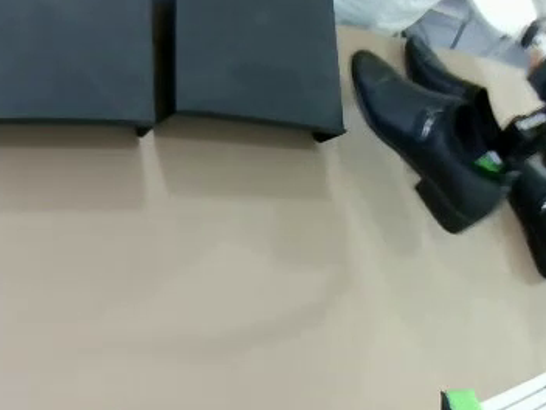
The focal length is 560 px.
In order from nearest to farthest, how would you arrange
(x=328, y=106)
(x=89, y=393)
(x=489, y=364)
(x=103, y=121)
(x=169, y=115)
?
1. (x=89, y=393)
2. (x=103, y=121)
3. (x=169, y=115)
4. (x=328, y=106)
5. (x=489, y=364)

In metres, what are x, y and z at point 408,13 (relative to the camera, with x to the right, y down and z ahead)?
(0.228, -0.328, 0.905)

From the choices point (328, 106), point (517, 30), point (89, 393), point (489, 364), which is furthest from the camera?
point (517, 30)

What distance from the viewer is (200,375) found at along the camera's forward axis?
20.40 inches

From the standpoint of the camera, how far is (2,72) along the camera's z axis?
1.525 ft

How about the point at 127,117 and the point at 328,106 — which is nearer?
the point at 127,117

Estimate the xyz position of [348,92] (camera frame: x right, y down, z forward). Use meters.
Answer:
(0.107, -0.162, 0.794)

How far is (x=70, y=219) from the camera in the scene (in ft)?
1.699

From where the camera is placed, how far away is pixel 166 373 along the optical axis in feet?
1.647

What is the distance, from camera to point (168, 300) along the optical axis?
1.757 ft

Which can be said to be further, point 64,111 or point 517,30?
point 517,30

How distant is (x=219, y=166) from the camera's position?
630mm

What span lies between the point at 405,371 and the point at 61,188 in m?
0.440

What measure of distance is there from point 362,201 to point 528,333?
34.6 centimetres

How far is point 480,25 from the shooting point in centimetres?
278.9

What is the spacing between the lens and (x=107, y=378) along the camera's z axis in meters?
0.473

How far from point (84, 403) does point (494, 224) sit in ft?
2.180

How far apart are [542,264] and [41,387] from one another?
0.765 meters

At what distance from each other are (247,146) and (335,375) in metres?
0.280

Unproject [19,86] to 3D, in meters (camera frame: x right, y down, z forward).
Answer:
(-0.229, -0.111, 0.471)

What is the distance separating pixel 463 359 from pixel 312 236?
0.874 ft

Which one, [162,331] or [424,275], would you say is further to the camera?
[424,275]

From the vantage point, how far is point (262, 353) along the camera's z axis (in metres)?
0.562
